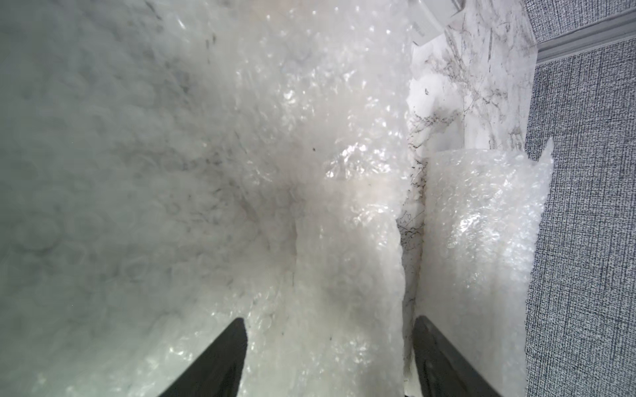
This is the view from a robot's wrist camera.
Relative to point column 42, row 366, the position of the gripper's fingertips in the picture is higher.
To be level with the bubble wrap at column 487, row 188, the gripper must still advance 119 millimetres.
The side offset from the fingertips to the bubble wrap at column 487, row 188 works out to 146 millimetres right.
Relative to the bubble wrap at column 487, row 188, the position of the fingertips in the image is lower.
